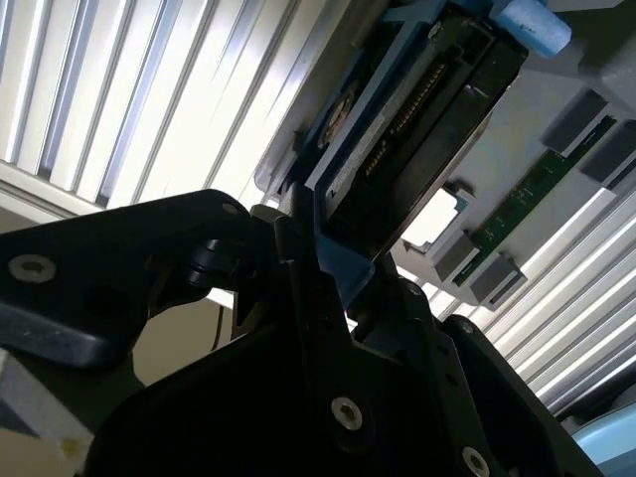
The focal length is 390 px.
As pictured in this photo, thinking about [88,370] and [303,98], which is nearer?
[88,370]

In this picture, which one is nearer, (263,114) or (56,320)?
(56,320)

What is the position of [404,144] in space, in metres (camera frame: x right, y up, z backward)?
(0.024, 0.025, -0.106)

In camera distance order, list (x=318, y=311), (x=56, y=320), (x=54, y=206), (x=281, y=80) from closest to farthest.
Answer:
(x=56, y=320), (x=318, y=311), (x=281, y=80), (x=54, y=206)

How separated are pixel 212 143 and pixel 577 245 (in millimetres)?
278

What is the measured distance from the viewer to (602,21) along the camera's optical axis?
0.115m

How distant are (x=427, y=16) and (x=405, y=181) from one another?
0.050 metres

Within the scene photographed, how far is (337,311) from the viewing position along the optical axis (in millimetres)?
86

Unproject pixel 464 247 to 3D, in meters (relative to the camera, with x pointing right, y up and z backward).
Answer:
(0.102, -0.007, -0.272)

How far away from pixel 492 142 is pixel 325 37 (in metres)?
0.123

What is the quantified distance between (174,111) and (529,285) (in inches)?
11.54

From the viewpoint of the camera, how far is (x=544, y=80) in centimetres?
23.4

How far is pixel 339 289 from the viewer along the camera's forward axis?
120 mm

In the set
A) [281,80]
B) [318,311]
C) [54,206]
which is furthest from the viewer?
[54,206]

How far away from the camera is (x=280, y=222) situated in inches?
4.53

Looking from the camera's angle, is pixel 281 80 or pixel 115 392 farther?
pixel 281 80

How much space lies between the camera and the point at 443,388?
0.078m

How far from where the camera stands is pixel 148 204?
95 millimetres

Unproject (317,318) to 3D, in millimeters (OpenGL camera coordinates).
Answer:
(0, -17, -82)

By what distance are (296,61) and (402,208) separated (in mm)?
160

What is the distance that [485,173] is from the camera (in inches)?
10.24

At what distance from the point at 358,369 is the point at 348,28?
0.208 metres

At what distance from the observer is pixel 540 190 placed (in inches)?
9.66
